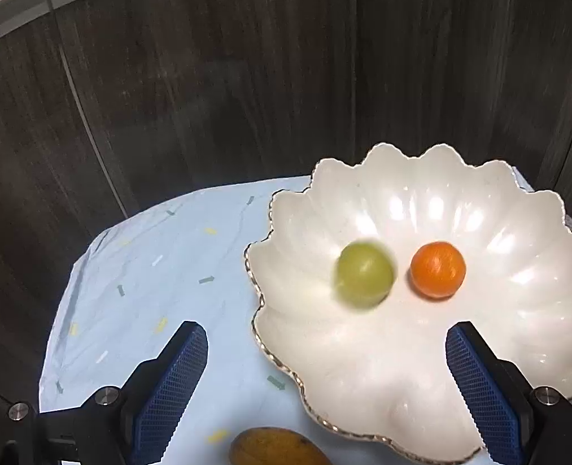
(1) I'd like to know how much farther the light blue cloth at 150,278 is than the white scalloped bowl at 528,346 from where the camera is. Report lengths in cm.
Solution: 10.7 centimetres
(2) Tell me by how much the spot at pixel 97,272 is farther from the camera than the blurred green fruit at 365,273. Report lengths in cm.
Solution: 8.4 centimetres
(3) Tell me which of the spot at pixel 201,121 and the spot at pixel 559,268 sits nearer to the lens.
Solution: The spot at pixel 559,268
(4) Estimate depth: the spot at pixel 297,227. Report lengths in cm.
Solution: 28.7 centimetres
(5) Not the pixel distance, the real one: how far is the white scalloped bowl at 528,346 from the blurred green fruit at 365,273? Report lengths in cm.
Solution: 14.8 centimetres
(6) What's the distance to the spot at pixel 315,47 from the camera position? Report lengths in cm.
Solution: 48.7 centimetres
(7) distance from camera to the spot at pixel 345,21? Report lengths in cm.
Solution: 48.9 centimetres
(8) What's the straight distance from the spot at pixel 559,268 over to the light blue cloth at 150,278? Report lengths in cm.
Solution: 37.7 centimetres
